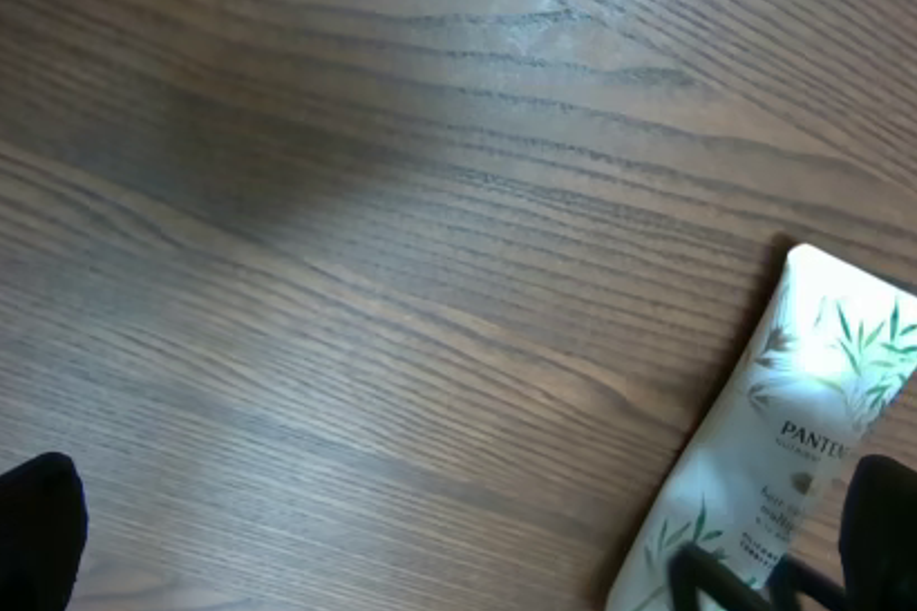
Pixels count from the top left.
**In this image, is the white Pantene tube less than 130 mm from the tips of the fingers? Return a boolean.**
False

